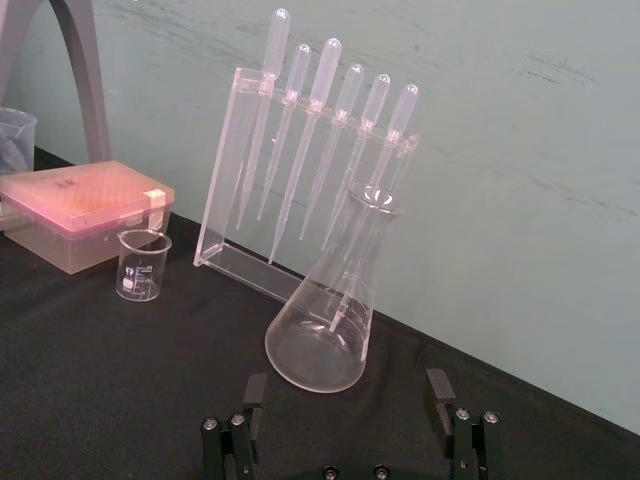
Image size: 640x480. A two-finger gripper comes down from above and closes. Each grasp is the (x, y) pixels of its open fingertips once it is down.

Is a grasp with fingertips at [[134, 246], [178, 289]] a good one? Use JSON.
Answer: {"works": true}

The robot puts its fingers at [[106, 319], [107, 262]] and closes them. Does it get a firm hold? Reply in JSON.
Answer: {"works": false, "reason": "slips"}

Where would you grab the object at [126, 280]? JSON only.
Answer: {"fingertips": [[101, 266], [179, 273]]}

